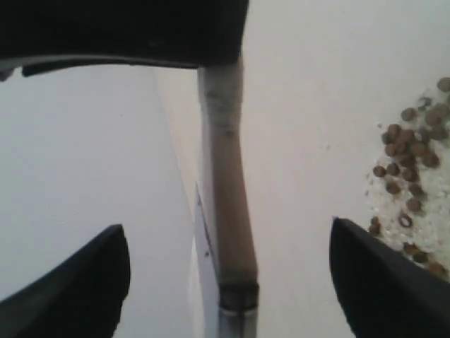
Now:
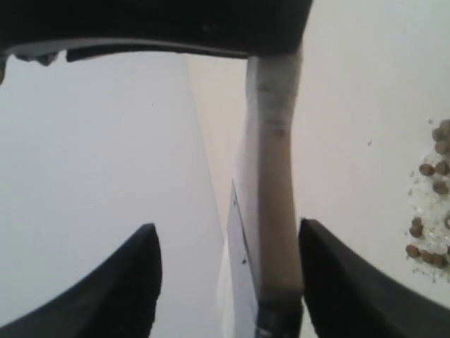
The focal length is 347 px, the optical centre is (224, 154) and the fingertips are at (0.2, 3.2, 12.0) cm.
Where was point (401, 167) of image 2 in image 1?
[357, 169]
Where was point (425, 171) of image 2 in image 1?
[379, 173]
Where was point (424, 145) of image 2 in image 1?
[375, 148]
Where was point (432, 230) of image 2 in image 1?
[389, 228]
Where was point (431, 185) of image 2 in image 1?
[385, 186]
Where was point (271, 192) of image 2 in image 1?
[224, 186]
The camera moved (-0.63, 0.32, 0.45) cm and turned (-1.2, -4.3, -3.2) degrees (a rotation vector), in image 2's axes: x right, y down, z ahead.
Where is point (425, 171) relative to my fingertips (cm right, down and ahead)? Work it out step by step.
Same point in image 1: (379, 173)
Lens distortion: small
With the camera's turn undone = (379, 173) rotated by (1.2, 4.3, 3.2) degrees = (410, 176)
Shift in x = 410 - 425 = -15 px
Pixels from centre = 410 - 224 = 186 px
Depth = (focal length * move right - pixels from centre * move ahead) / shift = (347 * (-0.63) - 186 * 0.45) / (-15) = (-218.61 - 83.7) / (-15) = -302.31 / (-15) = 20.2 cm
Right of the camera = (x - centre x) * depth / focal length = (425 - 224) * 20.2 / 347 = 11.7 cm
Down from the camera = (y - centre y) * depth / focal length = (171 - 154) * 20.2 / 347 = 1.0 cm
From the fingertips = (right, down, depth) - fingertips = (11.7, 1.0, 20.2) - (0.2, 3.2, 12.0) = (11.5, -2.2, 8.2) cm
Is that point where the fingertips would close? no
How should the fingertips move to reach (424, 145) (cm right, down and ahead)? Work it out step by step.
Same point in image 1: (375, 148)
Lens distortion: small, but the parallax is too slight for a reliable depth
Depth by eye ~ 20.8 cm
Right of the camera ~ 11.8 cm
Down from the camera ~ -0.5 cm
From the fingertips = (right, down, depth) - fingertips = (11.8, -0.5, 20.8) - (0.2, 3.2, 12.0) = (11.6, -3.7, 8.8) cm
Is that point where the fingertips would close? no
